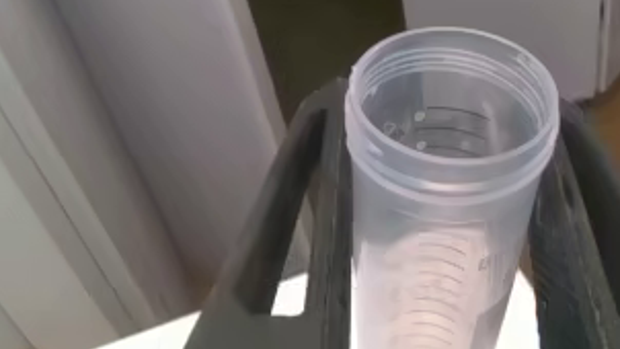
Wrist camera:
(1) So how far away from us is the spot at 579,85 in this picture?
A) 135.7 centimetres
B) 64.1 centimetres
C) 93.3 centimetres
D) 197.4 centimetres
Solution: A
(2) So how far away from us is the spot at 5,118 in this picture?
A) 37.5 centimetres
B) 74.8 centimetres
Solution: B
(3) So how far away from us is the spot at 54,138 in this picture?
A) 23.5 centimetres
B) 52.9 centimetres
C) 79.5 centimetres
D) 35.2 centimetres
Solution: C
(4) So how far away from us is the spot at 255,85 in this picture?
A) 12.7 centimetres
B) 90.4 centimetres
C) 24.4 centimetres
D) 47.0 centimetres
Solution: B
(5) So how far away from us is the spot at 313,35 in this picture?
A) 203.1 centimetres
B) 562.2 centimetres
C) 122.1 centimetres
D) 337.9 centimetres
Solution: A
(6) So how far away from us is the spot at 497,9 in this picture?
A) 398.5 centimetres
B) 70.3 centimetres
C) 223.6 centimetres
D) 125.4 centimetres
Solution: D
